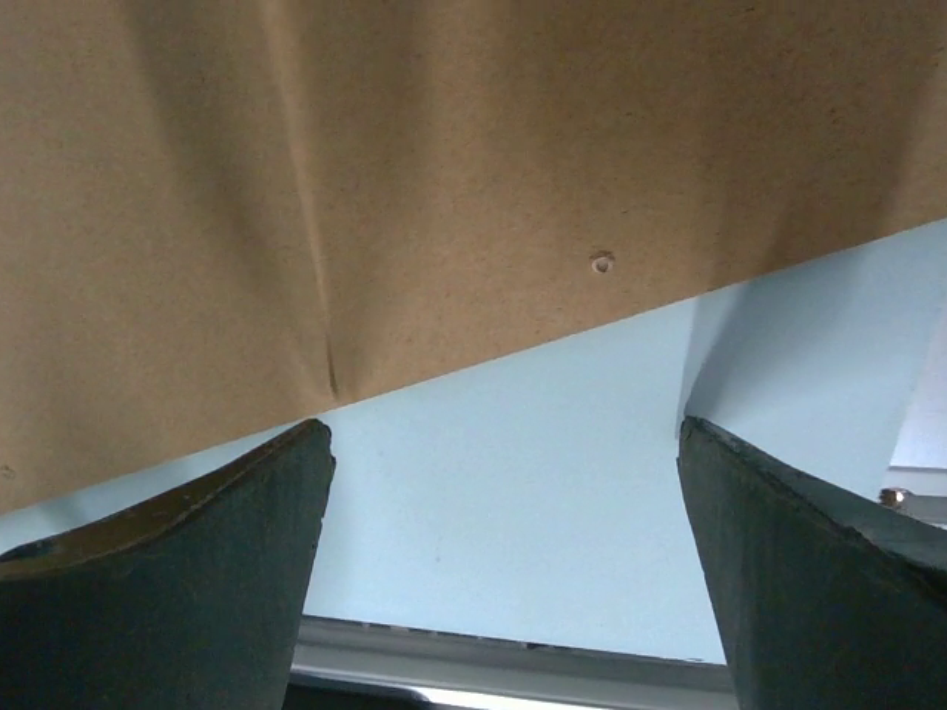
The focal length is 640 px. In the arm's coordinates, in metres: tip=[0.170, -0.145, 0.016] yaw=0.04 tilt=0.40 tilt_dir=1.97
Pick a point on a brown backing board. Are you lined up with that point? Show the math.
Brown backing board: pixel (249, 207)
Going straight down, the gripper lands at: (507, 415)
Offset right in the picture ≈ -0.055 m
Offset up in the picture ≈ 0.049 m
Picture right, in the arm's axes = (cos(yaw), sin(yaw)) = (cos(0.04), sin(0.04)) = (0.999, 0.040)
Picture up, in the arm's axes = (-sin(yaw), cos(yaw)) = (-0.040, 0.999)
Move = offset right × picture right + offset up × picture up = -0.055 × (0.999, 0.040) + 0.049 × (-0.040, 0.999) = (-0.057, 0.047) m
Target = tip + move = (0.170, -0.145) + (-0.057, 0.047) = (0.113, -0.098) m
Distance to move = √((-0.057)² + 0.047²) = 0.074 m
Lined up (within 0.02 m)? 0.074 ≥ 0.02, so no
